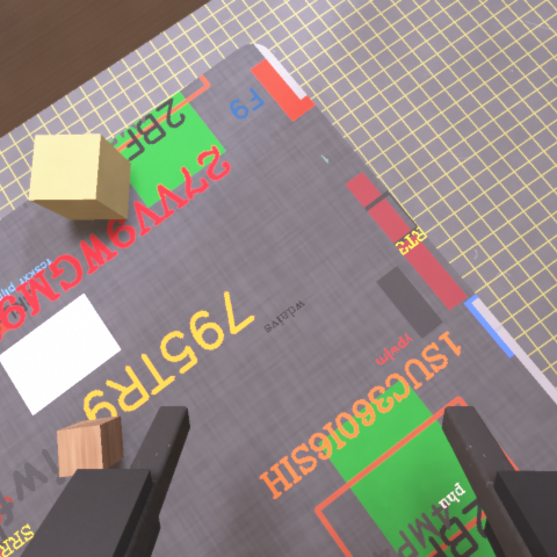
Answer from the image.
gap fingertips the block seen at column 89, row 445 ... 16 centimetres
hand-frame displacement to the cube seen at column 80, row 176 ... 14 centimetres to the left, then 7 centimetres up, then 12 centimetres forward
left or right from the fingertips to the point at column 175, row 475 ... left
